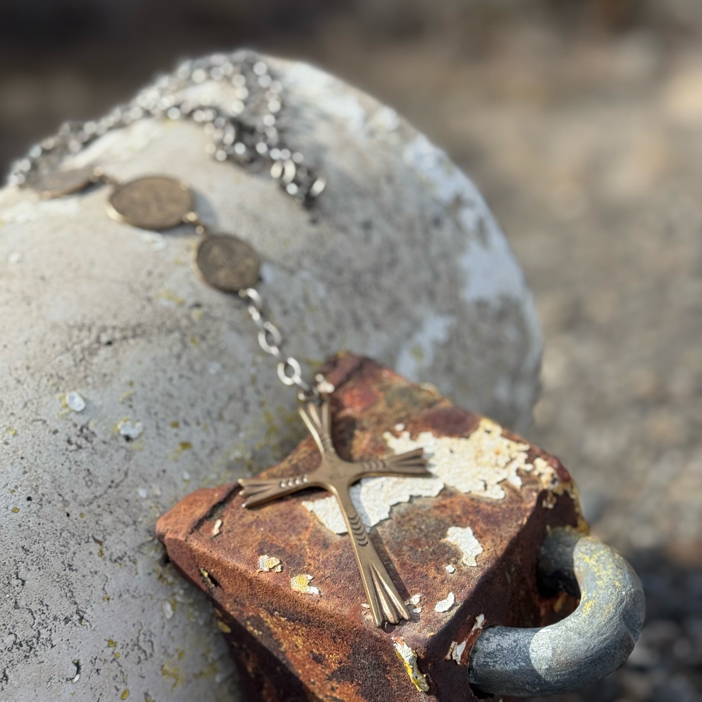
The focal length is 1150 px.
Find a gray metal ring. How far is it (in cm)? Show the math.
Location: (573, 633)
Edges: (497, 693), (627, 563)
Apparent size = √((627 − 497)² + (693 − 563)²) = 184 px
Real size ≈ 3.5 cm
Distance from the camera = focal length × real size / apparent size = 1150 × 3.5 / 184 = 21.9 cm
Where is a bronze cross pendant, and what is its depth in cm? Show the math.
Location: (340, 488)
Edges: (300, 408), (405, 618)
Apparent size = √((405 − 300)² + (618 − 408)²) = 235 px
Real size ≈ 4.9 cm
Distance from the camera = focal length × real size / apparent size = 1150 × 4.9 / 235 = 24.0 cm
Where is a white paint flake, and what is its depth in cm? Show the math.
Location: (446, 467)
Edges: (309, 509), (528, 448)
Apparent size = √((528 − 309)² + (509 − 448)²) = 227 px
Real size ≈ 4.8 cm
Distance from the camera = focal length × real size / apparent size = 1150 × 4.8 / 227 = 24.3 cm
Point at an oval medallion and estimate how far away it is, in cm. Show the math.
Location: (151, 202)
Edges: (107, 205), (191, 199)
Apparent size = √((191 − 107)² + (205 − 199)²) = 84 px
Real size ≈ 2.0 cm
Distance from the camera = focal length × real size / apparent size = 1150 × 2.0 / 84 = 27.4 cm
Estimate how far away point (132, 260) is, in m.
0.262
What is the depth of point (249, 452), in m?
0.254
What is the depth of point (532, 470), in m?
0.240
